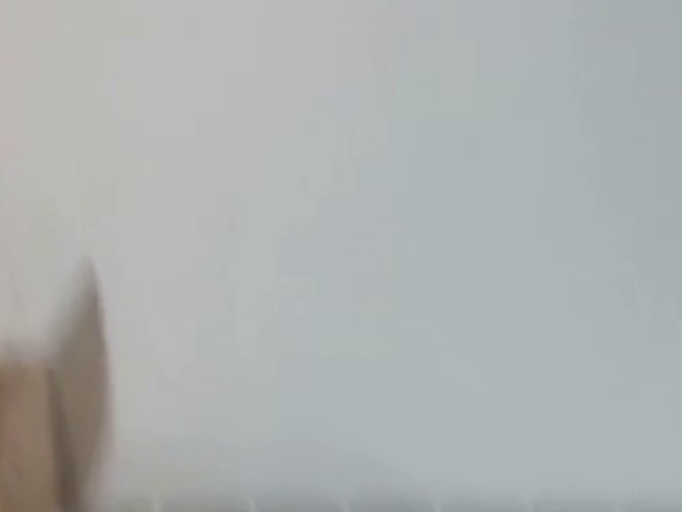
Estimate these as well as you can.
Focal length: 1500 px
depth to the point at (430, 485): 75.6cm
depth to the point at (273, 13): 69.1cm
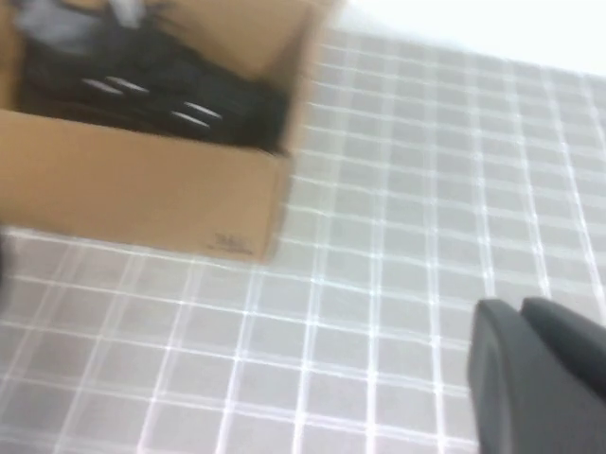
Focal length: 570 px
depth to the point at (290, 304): 43.6cm
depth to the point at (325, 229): 49.1cm
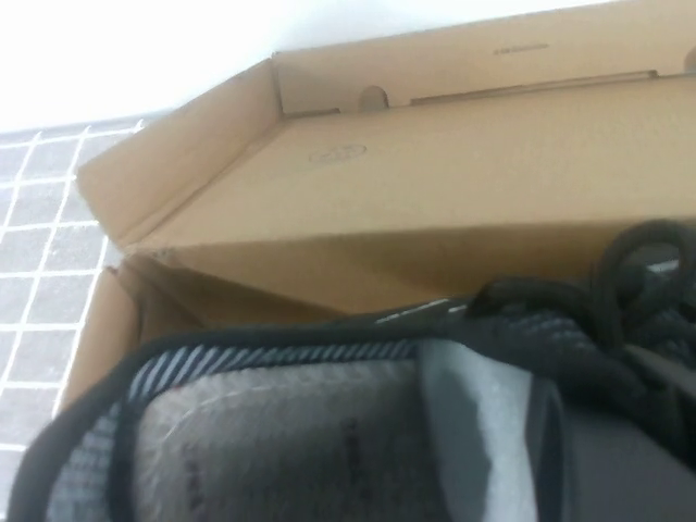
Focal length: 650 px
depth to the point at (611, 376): 10.2cm
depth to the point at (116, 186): 28.9cm
